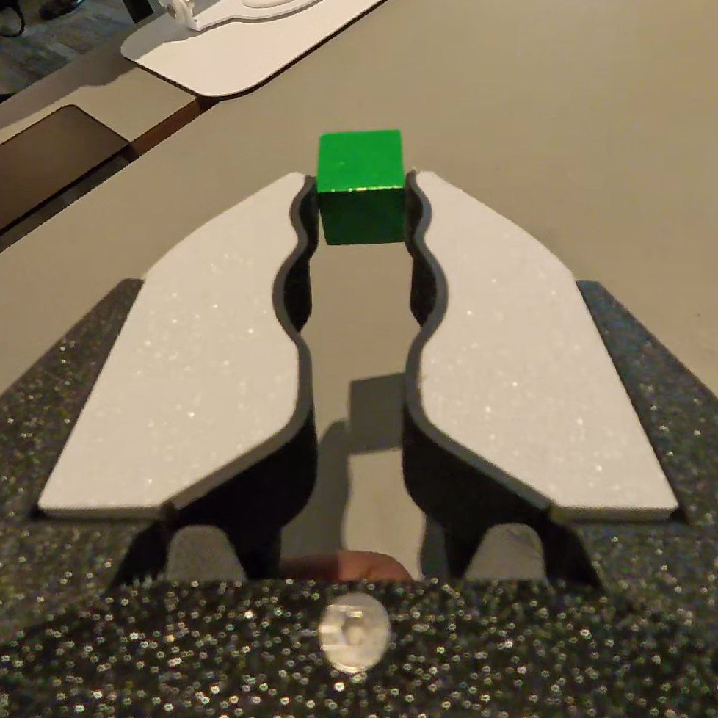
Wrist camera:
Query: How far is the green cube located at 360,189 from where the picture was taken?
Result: Around 12.6 centimeters.
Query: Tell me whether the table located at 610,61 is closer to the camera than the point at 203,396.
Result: No
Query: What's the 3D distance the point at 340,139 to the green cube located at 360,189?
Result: Roughly 1.8 centimeters.
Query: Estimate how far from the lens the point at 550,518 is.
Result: The depth is 6.8 centimeters.
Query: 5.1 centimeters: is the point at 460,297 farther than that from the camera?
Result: Yes
